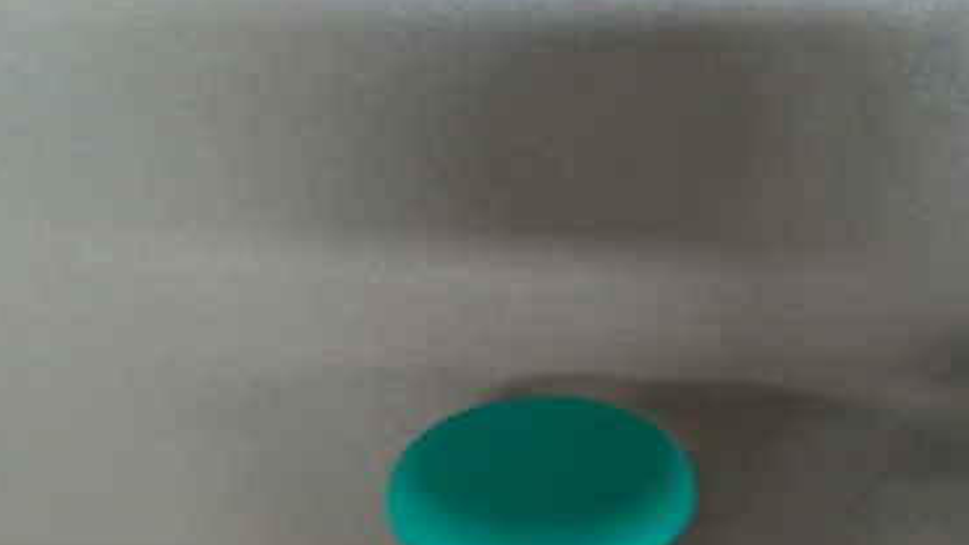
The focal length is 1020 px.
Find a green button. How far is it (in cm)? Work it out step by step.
Pixel: (543, 493)
Endpoints: (388, 495), (695, 495)
Apparent size = 695 − 388 = 307 px
True size ≈ 3.8 cm
Distance = focal length × true size / apparent size = 1020 × 3.8 / 307 = 12.6 cm
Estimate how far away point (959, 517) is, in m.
0.162
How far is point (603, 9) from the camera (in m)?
0.142
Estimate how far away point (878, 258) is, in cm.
15.0
